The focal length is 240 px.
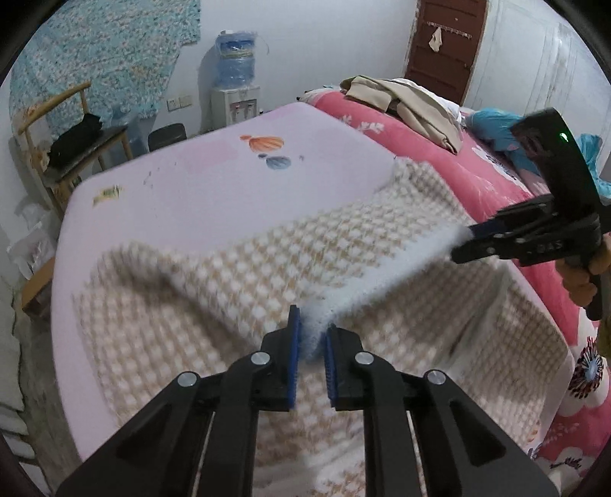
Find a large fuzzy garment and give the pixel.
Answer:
(343,244)

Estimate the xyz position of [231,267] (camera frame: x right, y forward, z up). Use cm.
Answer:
(-5.3, 16.3, -0.8)

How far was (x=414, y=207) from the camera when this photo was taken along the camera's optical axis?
0.246 m

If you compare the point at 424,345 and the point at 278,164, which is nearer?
the point at 424,345

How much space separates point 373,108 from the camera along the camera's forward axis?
0.462m

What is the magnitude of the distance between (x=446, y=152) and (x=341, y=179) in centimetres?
27.1

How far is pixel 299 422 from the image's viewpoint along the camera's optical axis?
0.114 metres

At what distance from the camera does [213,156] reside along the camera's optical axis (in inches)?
13.69

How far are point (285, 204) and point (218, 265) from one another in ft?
0.462

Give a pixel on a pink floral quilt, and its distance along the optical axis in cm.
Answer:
[496, 183], 36.2 cm

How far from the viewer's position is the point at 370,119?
42.8 cm

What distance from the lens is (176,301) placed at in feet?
0.503

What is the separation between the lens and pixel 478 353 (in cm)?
14.9

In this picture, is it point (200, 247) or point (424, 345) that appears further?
point (200, 247)

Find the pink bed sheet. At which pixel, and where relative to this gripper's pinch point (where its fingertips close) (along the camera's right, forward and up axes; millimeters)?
(213,191), offset (-122, 158, 122)

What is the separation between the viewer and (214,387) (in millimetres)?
65

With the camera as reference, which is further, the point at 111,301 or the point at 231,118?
the point at 231,118

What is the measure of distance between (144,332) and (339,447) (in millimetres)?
153

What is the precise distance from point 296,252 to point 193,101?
1610mm

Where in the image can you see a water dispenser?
[235,100]

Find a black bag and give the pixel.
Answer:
(77,133)

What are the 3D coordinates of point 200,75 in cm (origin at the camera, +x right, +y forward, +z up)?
(-67.4, 105.7, 116.8)
